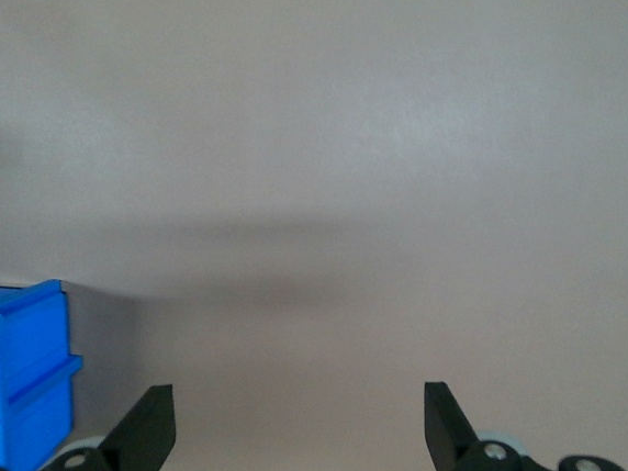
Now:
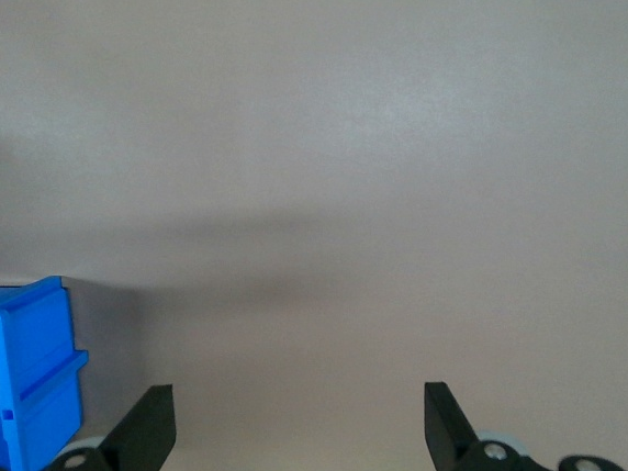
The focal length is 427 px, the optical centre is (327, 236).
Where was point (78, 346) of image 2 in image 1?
[73, 351]
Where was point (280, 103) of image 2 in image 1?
[287, 120]
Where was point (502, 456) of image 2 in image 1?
on the gripper
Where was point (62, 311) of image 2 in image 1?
[59, 315]
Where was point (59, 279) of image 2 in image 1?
[59, 283]
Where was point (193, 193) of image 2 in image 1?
[196, 205]
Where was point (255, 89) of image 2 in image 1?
[263, 104]
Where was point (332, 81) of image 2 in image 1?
[340, 100]
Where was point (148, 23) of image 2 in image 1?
[161, 35]
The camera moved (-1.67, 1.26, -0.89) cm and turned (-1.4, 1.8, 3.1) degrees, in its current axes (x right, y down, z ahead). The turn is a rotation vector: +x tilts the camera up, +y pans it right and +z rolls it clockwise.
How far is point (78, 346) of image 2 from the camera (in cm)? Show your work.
Same point in image 1: (73, 351)
Lens distortion: small
Without the rotation = (73, 351) rotated by (1.4, -1.8, -3.1) degrees = (63, 356)
Parallax in x = 63 - 78 = -15 px
Pixels from centre = 63 - 327 = -264 px
Depth = (focal length * move right - pixels from centre * move ahead) / parallax = (427 * (-1.67) - (-264) * (-0.89)) / (-15) = (-713.09 - 234.96) / (-15) = -948.05 / (-15) = 63.2 cm
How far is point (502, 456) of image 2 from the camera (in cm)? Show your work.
Same point in image 1: it moves with the camera, so can't triangulate
Depth by eye ≈ 10.1 cm
